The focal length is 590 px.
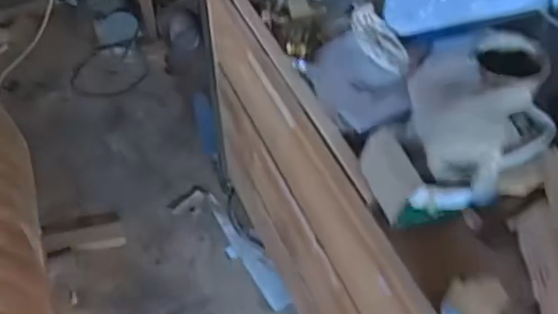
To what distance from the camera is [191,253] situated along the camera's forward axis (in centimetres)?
171.2

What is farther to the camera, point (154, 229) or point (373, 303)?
point (154, 229)

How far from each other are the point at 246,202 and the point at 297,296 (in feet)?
1.134

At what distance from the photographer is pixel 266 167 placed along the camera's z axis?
1285mm

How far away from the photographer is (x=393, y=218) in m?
0.806

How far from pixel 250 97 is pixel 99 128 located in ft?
2.889

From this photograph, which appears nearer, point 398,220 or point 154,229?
point 398,220

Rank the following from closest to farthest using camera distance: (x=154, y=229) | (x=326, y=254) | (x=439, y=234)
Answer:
(x=439, y=234) < (x=326, y=254) < (x=154, y=229)

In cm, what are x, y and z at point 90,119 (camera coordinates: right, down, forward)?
(-63.7, -12.4, 195.9)

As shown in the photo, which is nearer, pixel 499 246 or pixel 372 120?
pixel 499 246

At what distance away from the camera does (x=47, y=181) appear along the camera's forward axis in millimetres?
1773

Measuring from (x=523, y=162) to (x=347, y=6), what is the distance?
1.559ft

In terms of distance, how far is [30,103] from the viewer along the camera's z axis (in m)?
1.996

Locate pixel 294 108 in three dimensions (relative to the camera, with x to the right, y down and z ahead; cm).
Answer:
(2.4, -7.7, 95.5)

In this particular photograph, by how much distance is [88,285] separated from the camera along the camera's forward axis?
64.43 inches

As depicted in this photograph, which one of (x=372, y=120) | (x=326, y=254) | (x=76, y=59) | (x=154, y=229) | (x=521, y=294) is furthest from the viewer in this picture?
(x=76, y=59)

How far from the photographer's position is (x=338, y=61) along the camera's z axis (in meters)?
1.019

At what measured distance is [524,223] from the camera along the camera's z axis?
782 millimetres

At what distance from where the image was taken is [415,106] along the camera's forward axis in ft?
2.631

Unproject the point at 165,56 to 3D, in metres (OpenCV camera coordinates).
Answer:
(-0.420, -0.368, 2.174)

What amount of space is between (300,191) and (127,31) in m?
1.364

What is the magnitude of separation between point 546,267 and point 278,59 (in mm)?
522

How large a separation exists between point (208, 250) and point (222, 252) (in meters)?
0.041
